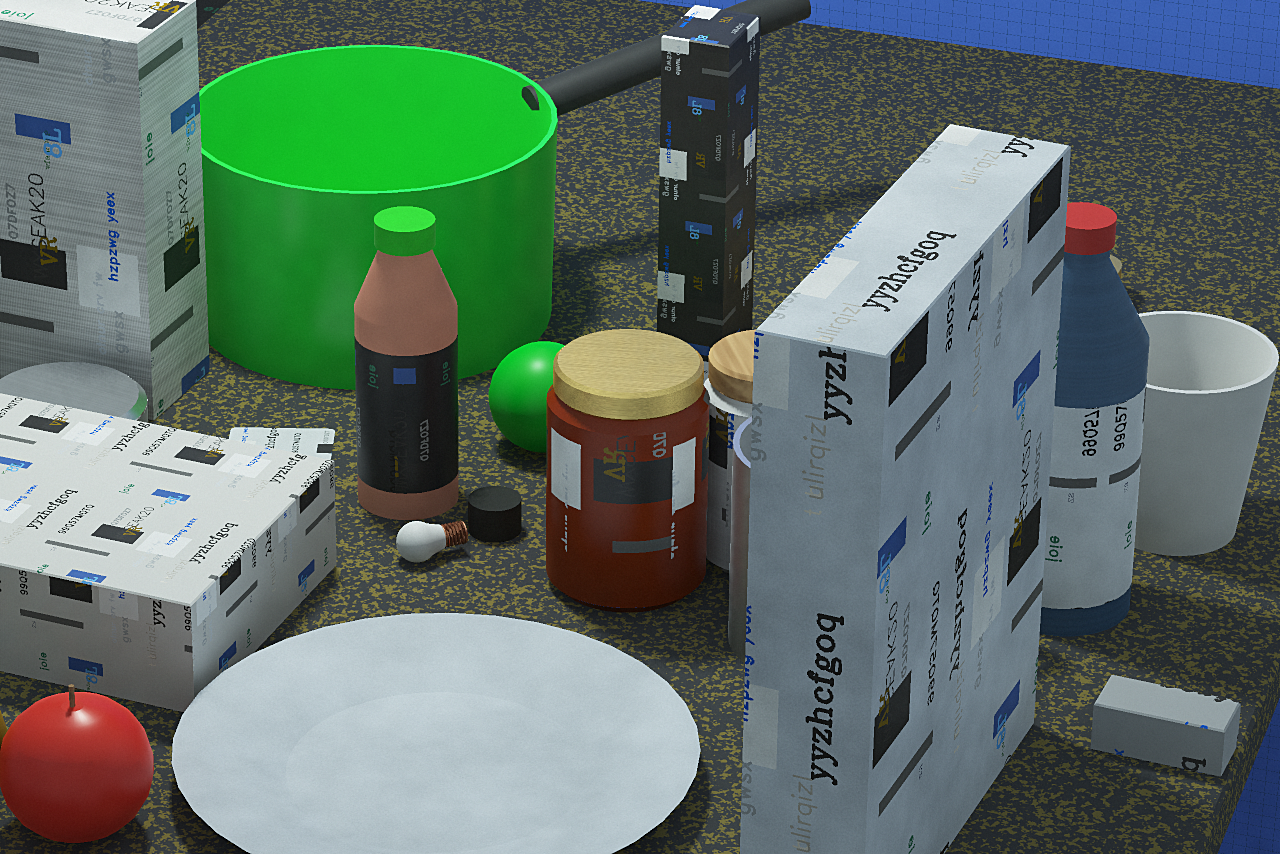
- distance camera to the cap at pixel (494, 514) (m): 2.12
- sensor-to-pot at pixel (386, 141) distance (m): 2.42
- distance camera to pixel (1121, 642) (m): 2.05
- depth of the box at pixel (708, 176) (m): 2.22
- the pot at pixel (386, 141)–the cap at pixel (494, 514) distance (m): 0.37
